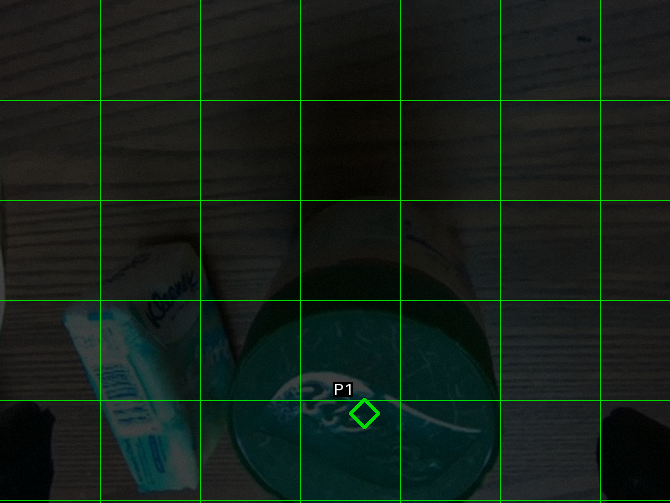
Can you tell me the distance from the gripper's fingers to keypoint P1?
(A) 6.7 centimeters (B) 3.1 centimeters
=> B
